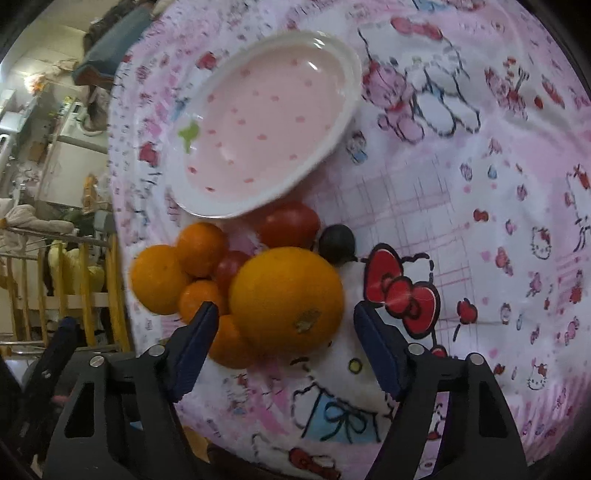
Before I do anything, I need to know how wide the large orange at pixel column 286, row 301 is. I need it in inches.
2.4 inches
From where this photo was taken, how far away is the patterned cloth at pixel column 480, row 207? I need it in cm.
8.6 centimeters
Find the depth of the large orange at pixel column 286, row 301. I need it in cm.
10.0 centimeters
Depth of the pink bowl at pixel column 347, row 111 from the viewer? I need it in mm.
116 millimeters
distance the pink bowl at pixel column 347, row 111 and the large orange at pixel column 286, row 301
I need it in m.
0.113 meters
